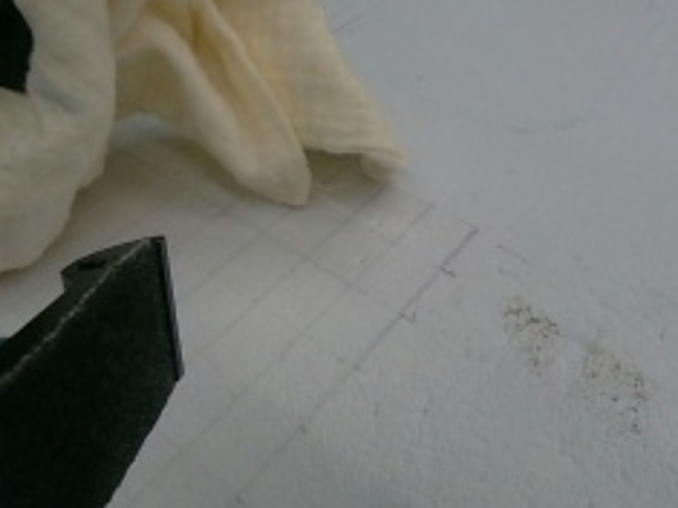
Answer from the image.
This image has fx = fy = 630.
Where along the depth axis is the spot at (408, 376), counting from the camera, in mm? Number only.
182
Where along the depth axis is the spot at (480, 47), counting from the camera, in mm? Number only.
310
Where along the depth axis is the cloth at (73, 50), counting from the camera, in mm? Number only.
183
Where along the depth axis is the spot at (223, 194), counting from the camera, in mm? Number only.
238
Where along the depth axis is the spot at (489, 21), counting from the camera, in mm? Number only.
330
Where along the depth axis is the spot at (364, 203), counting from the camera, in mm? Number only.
233
